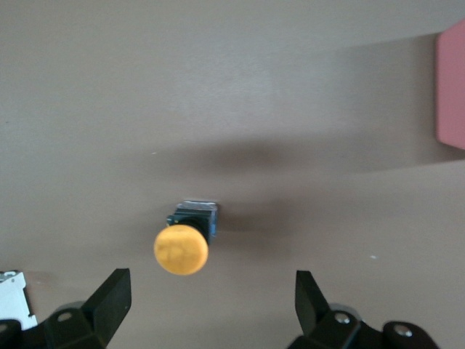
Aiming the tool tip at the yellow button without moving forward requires 1.1 inches to the left and 0.2 inches up.
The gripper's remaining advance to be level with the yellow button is 1.4 inches.
